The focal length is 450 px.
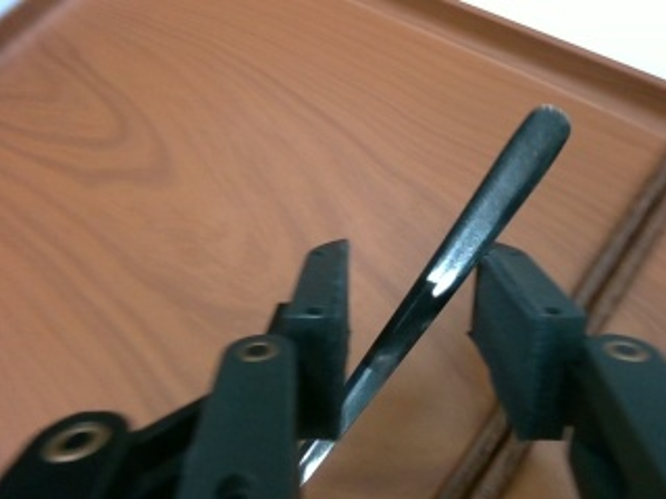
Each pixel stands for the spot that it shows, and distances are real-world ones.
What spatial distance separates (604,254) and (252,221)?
4.66 inches

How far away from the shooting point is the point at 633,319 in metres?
0.120

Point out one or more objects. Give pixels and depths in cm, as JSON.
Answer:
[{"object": "handle", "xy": [475, 235], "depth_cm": 8.5}]

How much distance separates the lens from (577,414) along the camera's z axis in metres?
0.067

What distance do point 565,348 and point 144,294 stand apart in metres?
0.144

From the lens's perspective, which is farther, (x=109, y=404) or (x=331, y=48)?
(x=331, y=48)

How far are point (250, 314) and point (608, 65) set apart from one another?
0.484 feet

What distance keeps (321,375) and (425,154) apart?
4.21 inches

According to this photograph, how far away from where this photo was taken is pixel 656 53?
15.6 centimetres

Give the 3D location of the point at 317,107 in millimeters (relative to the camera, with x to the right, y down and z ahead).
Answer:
(-6, -58, 183)

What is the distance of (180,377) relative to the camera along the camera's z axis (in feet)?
0.495

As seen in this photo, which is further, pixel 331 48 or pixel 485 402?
pixel 331 48

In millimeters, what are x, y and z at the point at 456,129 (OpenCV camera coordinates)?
(45, -44, 162)

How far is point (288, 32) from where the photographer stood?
0.207 meters

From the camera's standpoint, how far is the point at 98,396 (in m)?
0.156

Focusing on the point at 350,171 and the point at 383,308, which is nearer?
the point at 383,308

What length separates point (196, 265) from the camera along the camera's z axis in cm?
16.7

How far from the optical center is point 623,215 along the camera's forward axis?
5.23 inches
